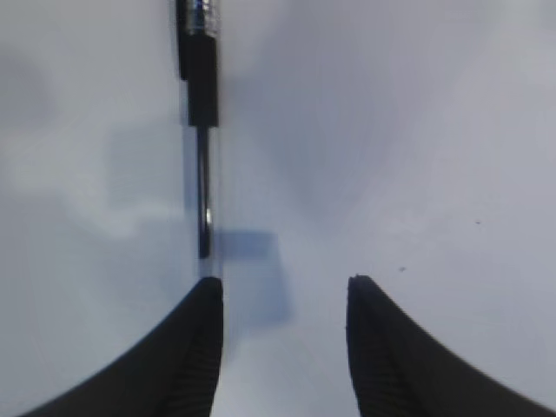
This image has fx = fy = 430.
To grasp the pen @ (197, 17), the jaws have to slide left.
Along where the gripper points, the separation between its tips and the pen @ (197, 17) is 5.7 centimetres.
